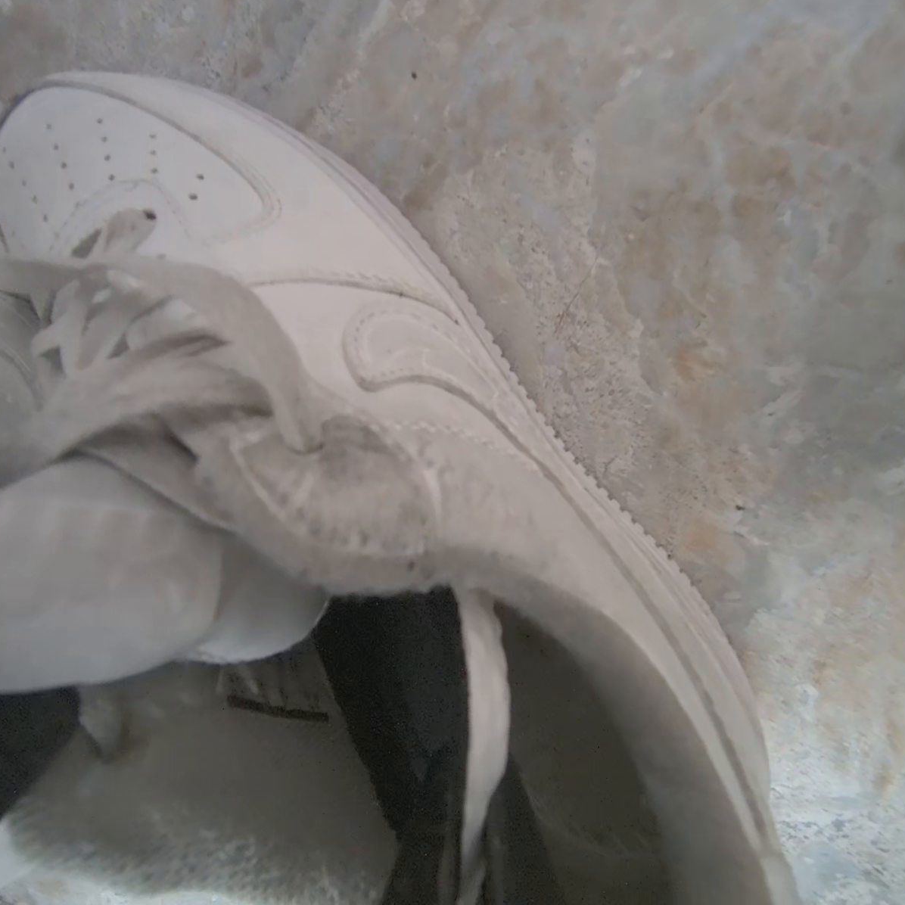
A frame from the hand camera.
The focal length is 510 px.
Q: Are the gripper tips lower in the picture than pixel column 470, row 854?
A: No.
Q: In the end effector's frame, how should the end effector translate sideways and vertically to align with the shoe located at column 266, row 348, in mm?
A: The gripper should go 34 mm left and 68 mm up.
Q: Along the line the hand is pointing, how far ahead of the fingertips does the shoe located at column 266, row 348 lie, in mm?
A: That'd be 21 mm.
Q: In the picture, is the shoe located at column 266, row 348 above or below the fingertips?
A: The shoe located at column 266, row 348 appears above the fingertips in the picture.
